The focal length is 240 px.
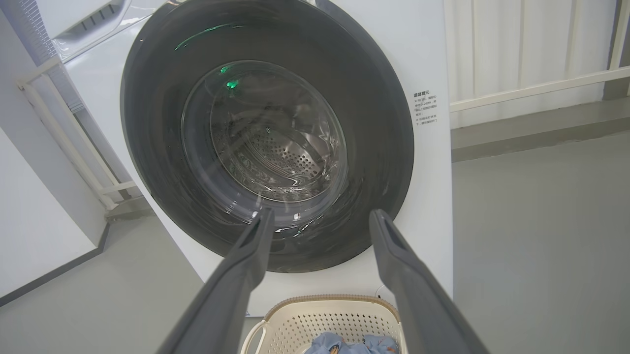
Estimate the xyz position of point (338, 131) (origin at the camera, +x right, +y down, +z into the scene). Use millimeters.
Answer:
(38, -103, 383)

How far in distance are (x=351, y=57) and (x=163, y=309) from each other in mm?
978

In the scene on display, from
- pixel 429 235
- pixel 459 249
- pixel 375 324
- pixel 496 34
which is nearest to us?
pixel 429 235

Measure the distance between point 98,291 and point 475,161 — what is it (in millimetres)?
1826

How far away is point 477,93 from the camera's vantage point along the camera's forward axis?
1.138 meters

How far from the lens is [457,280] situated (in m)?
0.614

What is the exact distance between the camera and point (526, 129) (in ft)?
3.520

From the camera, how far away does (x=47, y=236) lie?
1.275m

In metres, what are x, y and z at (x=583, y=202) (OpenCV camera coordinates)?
(0.829, 0.019, 0.706)

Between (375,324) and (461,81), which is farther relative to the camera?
(461,81)

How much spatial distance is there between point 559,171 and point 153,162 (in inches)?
50.65

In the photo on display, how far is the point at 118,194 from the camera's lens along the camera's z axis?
6.123 ft

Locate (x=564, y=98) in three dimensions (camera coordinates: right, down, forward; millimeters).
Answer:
(1233, -485, 1134)

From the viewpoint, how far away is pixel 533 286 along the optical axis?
544 mm

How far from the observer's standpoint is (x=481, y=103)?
3.741ft

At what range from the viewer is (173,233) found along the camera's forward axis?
0.558m

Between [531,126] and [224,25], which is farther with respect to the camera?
[531,126]

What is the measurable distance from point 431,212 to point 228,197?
1.302 ft

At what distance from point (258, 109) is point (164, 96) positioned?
14.7cm

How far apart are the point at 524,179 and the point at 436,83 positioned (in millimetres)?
851

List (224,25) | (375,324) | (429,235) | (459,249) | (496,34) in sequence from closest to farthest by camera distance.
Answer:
1. (224,25)
2. (429,235)
3. (375,324)
4. (459,249)
5. (496,34)

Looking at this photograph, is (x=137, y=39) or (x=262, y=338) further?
(x=262, y=338)

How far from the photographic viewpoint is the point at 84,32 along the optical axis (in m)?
0.369
